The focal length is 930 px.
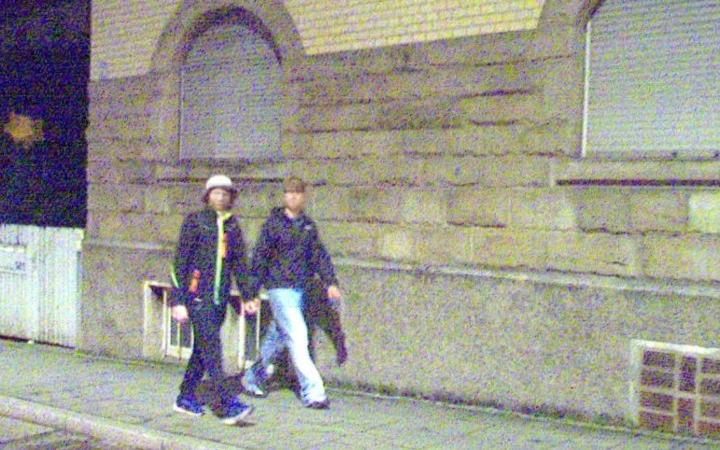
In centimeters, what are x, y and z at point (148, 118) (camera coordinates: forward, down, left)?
(990, -112, 228)

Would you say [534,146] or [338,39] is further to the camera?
[338,39]

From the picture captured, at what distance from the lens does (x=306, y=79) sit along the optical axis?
8.39 m

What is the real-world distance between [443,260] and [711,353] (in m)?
2.18

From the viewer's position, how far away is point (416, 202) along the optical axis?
7.60 m

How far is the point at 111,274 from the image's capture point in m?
10.2

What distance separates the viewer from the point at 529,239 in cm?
695

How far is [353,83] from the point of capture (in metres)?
7.99

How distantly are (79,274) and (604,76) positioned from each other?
6.55 meters

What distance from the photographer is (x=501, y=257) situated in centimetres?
709

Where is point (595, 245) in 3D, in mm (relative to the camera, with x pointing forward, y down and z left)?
(6576, 133, -1647)

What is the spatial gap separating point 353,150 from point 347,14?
3.82ft

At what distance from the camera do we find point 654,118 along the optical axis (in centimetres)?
656

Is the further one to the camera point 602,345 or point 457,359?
point 457,359

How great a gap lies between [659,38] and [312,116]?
3.08 meters

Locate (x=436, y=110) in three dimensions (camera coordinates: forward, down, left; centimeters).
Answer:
(748, -89, -61)

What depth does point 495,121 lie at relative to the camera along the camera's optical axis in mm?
7119

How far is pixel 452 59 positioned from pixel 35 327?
21.8ft

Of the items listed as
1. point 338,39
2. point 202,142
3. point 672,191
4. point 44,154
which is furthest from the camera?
point 44,154

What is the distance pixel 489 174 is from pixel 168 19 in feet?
14.0

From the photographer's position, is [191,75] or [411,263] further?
[191,75]

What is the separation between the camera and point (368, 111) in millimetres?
7934

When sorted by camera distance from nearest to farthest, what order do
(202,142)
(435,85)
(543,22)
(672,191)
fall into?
(672,191) < (543,22) < (435,85) < (202,142)
